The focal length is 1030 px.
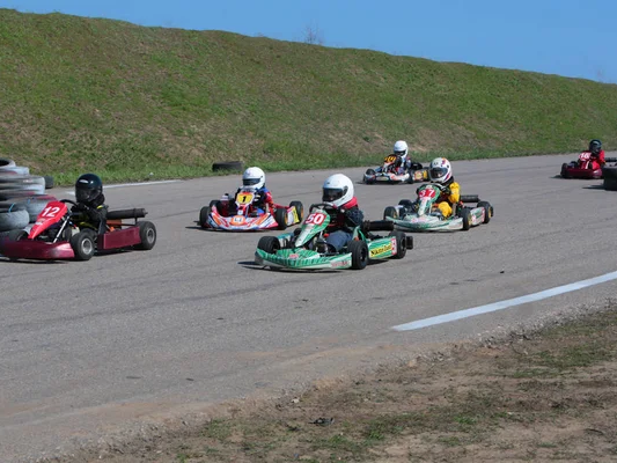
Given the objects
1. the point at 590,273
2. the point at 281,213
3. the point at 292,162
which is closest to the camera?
the point at 590,273

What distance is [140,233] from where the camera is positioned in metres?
12.7

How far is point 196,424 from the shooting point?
5555 mm

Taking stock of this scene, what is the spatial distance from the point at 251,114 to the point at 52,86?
8.77 metres

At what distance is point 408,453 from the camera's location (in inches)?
196

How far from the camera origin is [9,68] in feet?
121

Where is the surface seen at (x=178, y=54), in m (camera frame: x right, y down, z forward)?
(-5.79, -7.88, 46.19)

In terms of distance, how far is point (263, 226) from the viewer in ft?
47.9

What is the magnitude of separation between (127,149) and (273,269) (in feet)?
75.6

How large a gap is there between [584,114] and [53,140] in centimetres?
3824

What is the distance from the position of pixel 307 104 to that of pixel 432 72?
1601cm

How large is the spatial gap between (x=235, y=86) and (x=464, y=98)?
17.1m

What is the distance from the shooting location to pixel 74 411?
573 cm

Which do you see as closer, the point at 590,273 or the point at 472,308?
the point at 472,308

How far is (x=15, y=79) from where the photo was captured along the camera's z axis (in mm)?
36032

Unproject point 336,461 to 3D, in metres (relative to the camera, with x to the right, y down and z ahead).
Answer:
(0.13, 1.09, 4.90)

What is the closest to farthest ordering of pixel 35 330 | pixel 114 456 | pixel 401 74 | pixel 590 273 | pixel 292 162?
pixel 114 456 → pixel 35 330 → pixel 590 273 → pixel 292 162 → pixel 401 74

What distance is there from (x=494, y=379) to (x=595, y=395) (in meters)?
0.70

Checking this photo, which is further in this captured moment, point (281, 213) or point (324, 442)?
point (281, 213)

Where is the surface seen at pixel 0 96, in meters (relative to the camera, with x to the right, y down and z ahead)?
(-10.20, -4.47, 34.28)

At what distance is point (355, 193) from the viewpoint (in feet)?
70.7

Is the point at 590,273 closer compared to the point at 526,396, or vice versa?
the point at 526,396

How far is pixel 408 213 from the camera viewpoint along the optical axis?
1486cm
